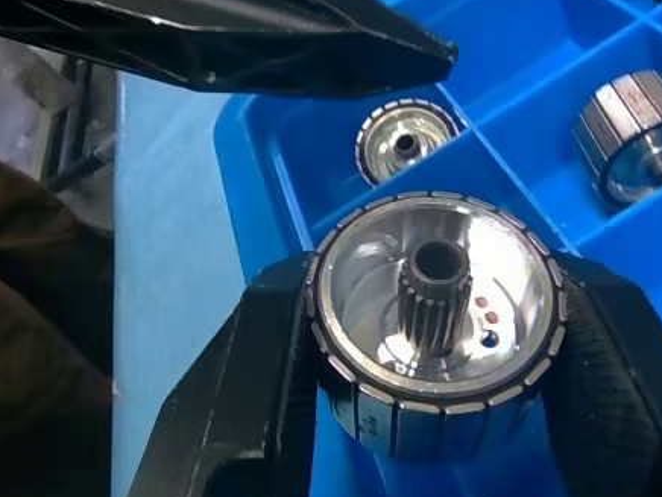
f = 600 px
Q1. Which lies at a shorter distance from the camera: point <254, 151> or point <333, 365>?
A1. point <333, 365>

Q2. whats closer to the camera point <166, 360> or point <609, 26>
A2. point <609, 26>

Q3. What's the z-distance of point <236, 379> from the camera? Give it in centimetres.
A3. 6.9 centimetres

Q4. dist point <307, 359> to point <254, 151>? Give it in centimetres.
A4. 10.9 centimetres

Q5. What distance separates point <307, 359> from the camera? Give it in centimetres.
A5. 8.2 centimetres

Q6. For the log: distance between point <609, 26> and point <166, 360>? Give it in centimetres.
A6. 19.4 centimetres

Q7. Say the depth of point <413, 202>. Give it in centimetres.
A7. 9.3 centimetres

